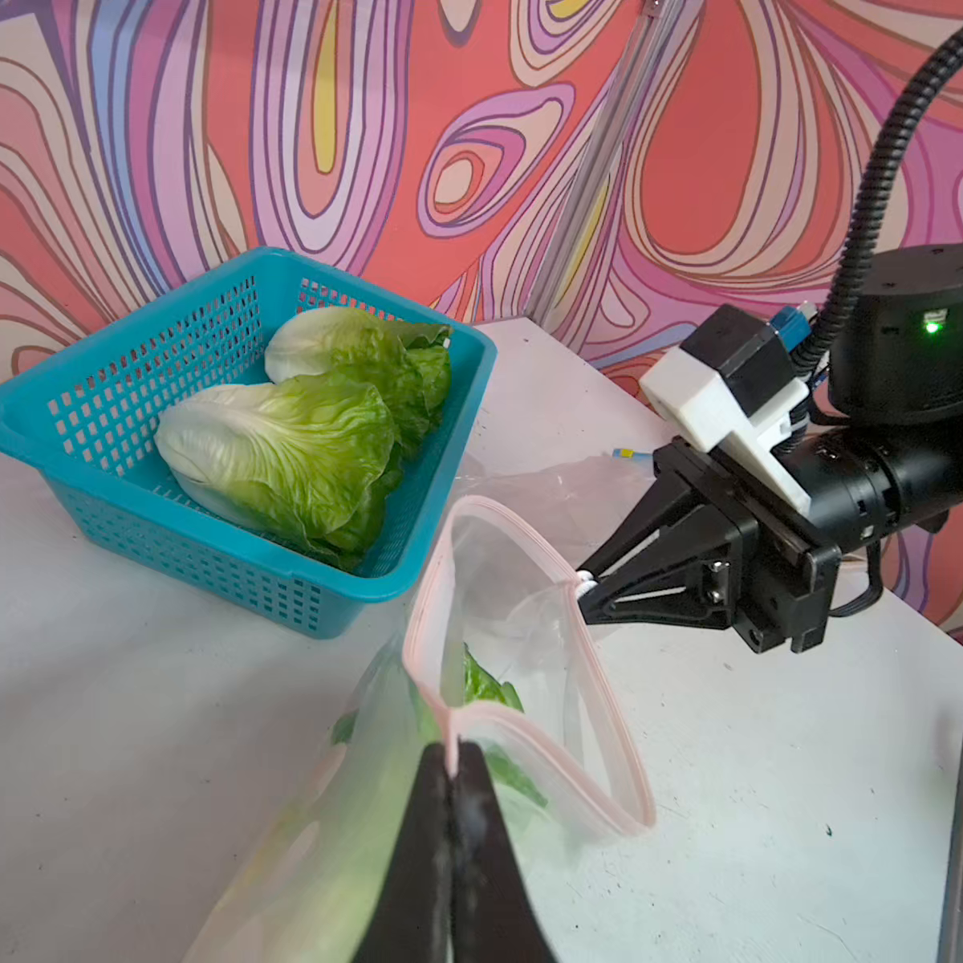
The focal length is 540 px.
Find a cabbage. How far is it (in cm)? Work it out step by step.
Position in the image: (391, 352)
Edges: (296, 316), (443, 402)
Span in the image = √((443 − 296)² + (402 − 316)²) = 170 px
True span ≈ 15.8 cm
Distance = focal length × true span / span in the image = 540 × 15.8 / 170 = 50.2 cm
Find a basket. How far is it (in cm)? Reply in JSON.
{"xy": [75, 416], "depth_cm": 35.5}
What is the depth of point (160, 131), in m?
0.445
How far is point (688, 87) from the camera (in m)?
0.718
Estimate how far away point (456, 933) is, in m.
0.061
